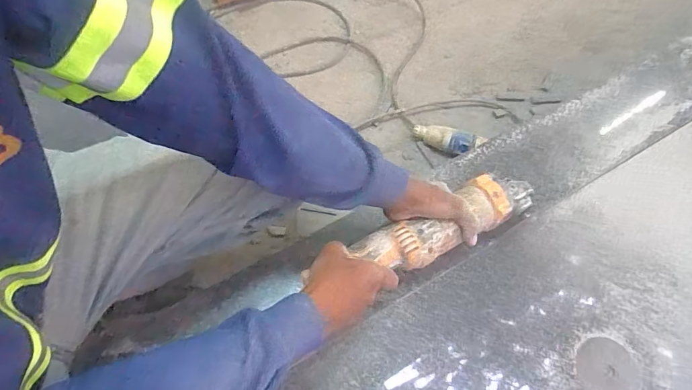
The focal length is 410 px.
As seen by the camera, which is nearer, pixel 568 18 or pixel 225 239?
pixel 225 239

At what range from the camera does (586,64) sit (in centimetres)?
97.6

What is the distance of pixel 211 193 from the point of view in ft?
1.519

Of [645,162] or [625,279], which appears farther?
[645,162]

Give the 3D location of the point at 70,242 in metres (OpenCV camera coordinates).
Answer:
(-0.286, 0.049, 0.422)

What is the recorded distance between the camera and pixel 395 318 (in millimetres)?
557

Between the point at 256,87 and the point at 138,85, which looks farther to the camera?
the point at 256,87

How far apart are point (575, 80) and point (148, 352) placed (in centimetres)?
101.6

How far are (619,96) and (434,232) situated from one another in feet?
1.663

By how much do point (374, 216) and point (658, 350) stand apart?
42.4cm

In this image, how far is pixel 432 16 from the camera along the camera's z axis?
1.042m

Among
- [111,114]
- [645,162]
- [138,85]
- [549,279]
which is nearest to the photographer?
[138,85]

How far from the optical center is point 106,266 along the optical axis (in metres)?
0.448

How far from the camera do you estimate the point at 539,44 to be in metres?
1.018

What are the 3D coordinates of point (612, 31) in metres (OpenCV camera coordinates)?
(0.673, -0.412, 1.027)

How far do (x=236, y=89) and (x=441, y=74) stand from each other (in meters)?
0.730

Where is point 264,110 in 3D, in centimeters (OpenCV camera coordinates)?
(-7.0, -7.3, 35.0)

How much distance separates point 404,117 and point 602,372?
1.850 feet

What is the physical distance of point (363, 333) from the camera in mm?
544

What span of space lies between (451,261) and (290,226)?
0.316 m

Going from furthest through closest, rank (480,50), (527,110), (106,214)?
(480,50) → (527,110) → (106,214)

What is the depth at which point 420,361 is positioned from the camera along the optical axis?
533mm

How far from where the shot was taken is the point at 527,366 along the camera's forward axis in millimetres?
534
